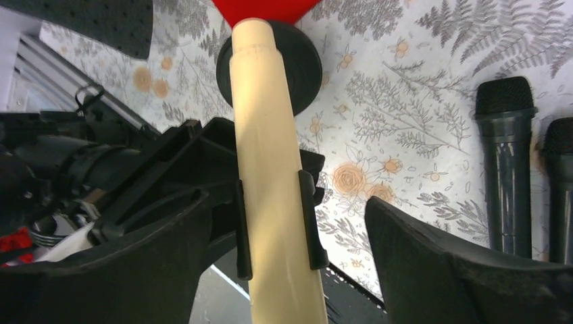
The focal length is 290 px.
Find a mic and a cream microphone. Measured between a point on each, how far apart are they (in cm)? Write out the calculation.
Mic: pixel (504, 100), depth ≈ 25.9 cm
Cream microphone: pixel (285, 285), depth ≈ 12.1 cm
Difference in the image plane ≈ 22.2 cm
Depth difference = 25.9 − 12.1 = 13.8 cm
Straight-line distance = √(difference in the image plane² + depth difference²) = √(22.2² + 13.8²) = 26.1 cm
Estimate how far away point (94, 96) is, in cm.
49.4
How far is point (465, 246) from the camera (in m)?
0.081
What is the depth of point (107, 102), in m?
0.488
